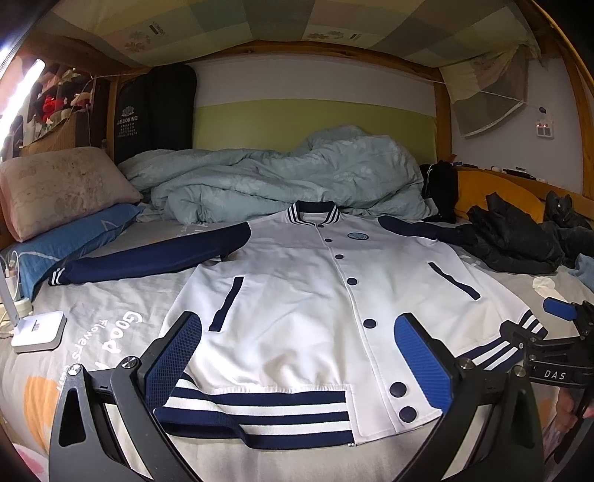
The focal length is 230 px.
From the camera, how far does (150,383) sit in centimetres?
5.6

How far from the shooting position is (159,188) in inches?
30.42

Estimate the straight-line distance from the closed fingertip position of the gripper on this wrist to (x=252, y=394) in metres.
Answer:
0.12

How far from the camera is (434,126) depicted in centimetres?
107.4

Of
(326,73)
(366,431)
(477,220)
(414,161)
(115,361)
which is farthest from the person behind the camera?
(326,73)

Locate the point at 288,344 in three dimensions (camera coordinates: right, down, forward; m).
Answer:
(-0.008, 0.105, 0.233)

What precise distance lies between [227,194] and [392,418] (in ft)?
2.44

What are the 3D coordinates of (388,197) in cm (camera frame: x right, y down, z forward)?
(35.3, -19.2, 80.5)

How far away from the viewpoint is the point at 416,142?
110.6cm

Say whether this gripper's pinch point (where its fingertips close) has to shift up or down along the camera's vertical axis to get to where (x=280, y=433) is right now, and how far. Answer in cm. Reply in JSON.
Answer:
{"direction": "down", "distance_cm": 11.8}

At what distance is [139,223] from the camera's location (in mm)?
774

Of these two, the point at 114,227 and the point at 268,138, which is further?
the point at 268,138

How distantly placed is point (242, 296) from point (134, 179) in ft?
2.74

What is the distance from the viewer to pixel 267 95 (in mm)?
964

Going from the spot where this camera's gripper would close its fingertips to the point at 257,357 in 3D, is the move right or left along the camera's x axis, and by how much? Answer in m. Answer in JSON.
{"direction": "left", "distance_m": 0.039}

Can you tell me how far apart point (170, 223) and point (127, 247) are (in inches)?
8.81

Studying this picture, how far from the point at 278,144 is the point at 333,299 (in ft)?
3.12

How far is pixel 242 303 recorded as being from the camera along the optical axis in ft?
1.03

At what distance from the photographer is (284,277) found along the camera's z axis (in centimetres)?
40.8

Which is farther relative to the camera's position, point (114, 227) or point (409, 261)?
point (114, 227)

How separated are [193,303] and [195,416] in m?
0.20

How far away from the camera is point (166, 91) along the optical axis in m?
0.82

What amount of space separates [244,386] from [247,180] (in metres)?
0.68

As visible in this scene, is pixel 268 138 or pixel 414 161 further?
pixel 268 138

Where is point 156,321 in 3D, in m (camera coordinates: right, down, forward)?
(-0.201, 0.106, 0.274)

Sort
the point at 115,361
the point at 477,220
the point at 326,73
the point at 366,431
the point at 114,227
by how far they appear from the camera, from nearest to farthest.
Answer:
the point at 366,431
the point at 115,361
the point at 477,220
the point at 114,227
the point at 326,73

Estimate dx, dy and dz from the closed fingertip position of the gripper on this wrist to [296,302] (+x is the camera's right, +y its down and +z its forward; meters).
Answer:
(0.001, 0.044, 0.194)
